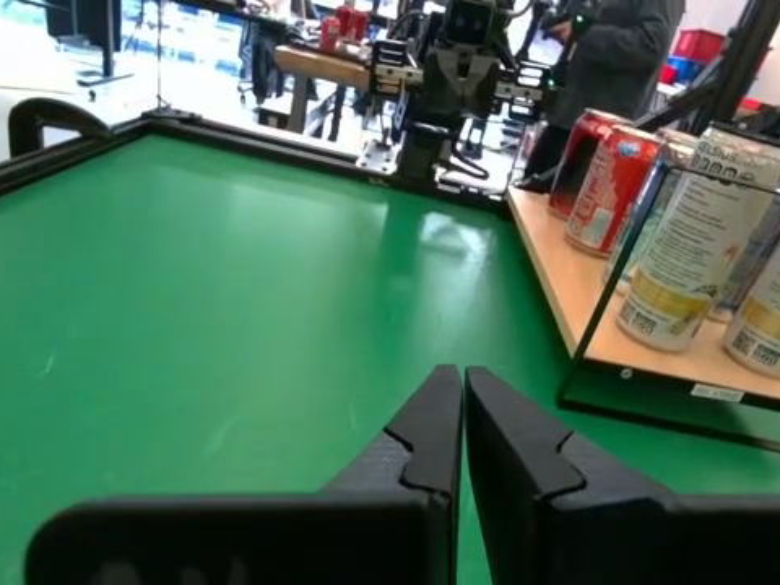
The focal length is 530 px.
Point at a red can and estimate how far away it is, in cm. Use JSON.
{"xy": [626, 153], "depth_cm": 49.2}
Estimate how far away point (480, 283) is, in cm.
52.3
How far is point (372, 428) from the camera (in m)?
0.31
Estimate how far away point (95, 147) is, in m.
0.55
